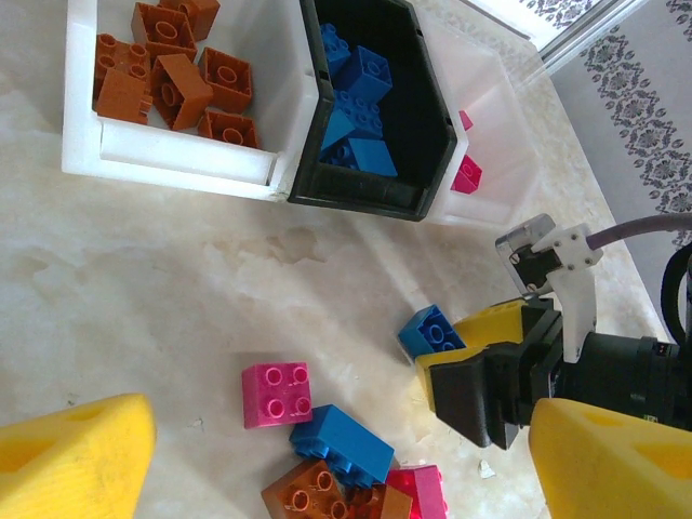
Prompt: Which of the blue lego seen at column 357, row 454 or the blue brick seen at column 363, row 76 would a wiper moving upward from the image's bottom border reach sooner?
Response: The blue lego.

Prompt: For the blue lego seen at column 357, row 454 and the blue brick seen at column 363, row 76 to be equally far from the camera by moving only the blue lego seen at column 357, row 454, should the blue lego seen at column 357, row 454 go toward the camera or away from the camera?
Response: Away from the camera.

